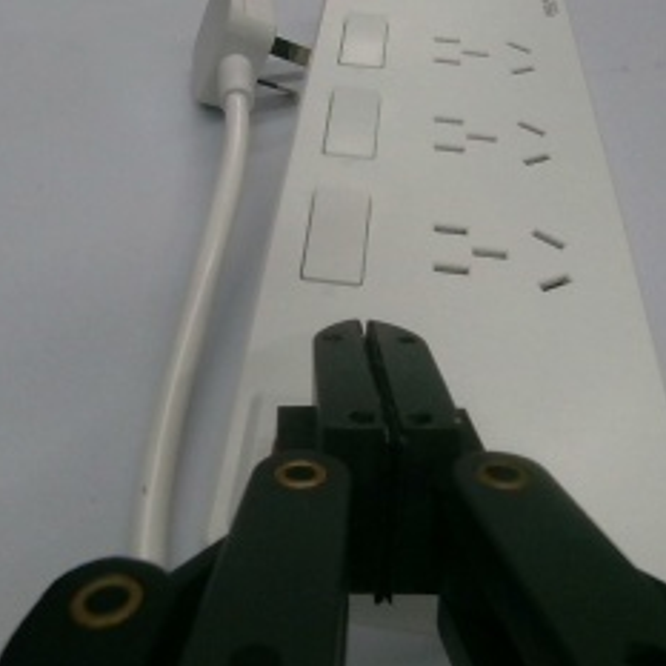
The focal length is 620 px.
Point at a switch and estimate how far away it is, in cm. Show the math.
Location: (335, 247)
Opposite edges: (310, 231), (367, 240)
Apparent span = √((367 - 310)² + (240 - 231)²) = 58 px
Physical span ≈ 1.3 cm
Distance from the camera = focal length × physical span / apparent span = 620 × 1.3 / 58 = 13.9 cm
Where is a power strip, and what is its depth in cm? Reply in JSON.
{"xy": [450, 235], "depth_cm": 14.7}
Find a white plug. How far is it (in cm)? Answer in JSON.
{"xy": [235, 41], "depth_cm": 19.0}
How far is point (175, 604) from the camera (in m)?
0.059
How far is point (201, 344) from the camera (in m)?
0.144
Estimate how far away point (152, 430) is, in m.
0.132
